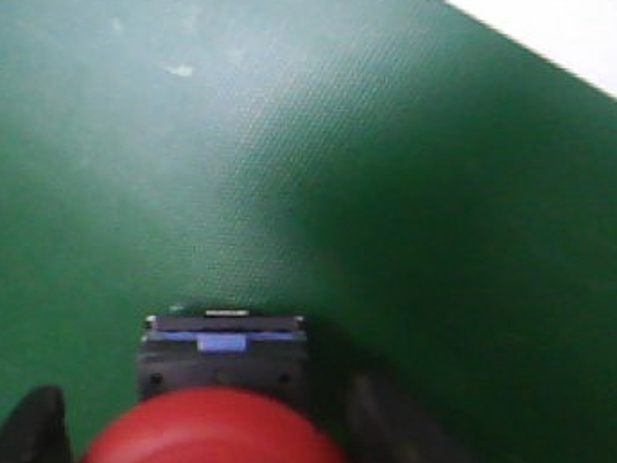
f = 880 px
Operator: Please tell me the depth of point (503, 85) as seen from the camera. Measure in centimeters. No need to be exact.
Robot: Roughly 17 cm.
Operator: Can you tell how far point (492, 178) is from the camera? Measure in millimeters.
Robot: Approximately 172 mm.
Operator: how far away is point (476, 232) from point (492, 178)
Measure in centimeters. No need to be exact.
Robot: 1 cm
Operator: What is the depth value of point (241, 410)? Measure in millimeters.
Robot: The depth is 101 mm.
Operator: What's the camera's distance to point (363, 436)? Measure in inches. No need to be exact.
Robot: About 4 in from the camera.
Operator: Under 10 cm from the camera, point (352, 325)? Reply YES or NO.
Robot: NO
